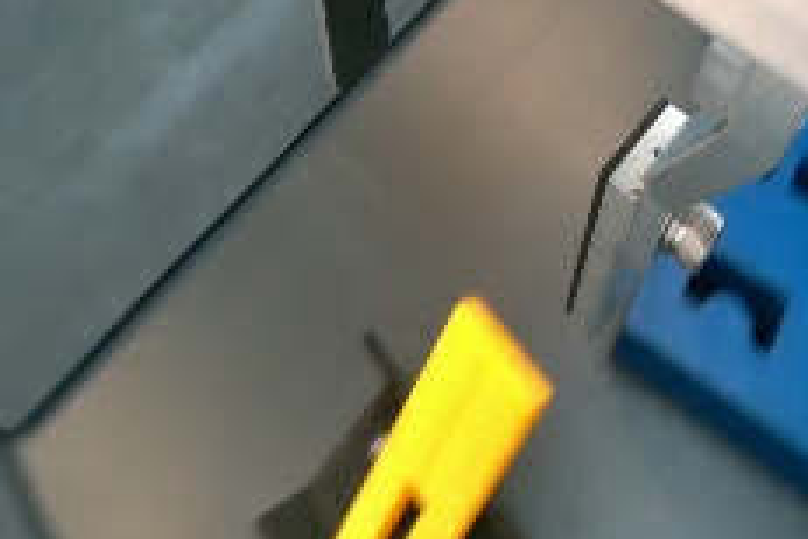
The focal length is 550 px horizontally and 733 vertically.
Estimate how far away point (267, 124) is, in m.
0.418
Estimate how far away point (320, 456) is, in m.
0.359
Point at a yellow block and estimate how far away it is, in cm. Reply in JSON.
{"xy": [477, 397], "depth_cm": 25.8}
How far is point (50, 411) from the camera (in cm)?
39.0
